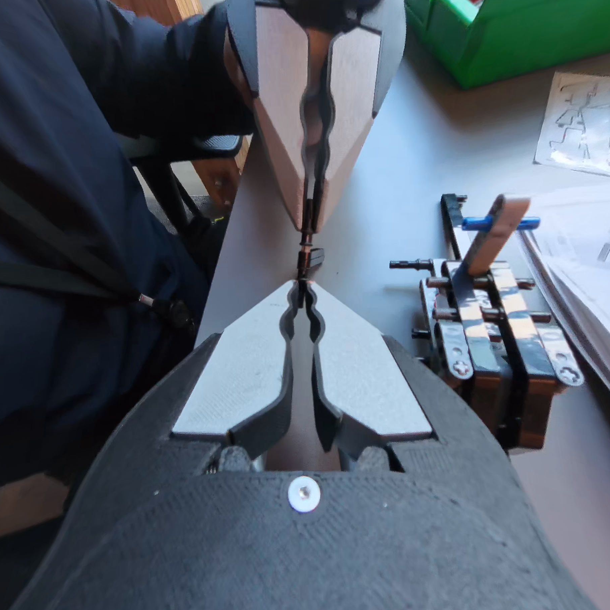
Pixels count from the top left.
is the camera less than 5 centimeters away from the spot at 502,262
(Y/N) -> N
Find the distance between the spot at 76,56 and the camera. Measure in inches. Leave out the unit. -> 10.3
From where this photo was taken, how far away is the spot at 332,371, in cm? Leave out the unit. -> 8.1
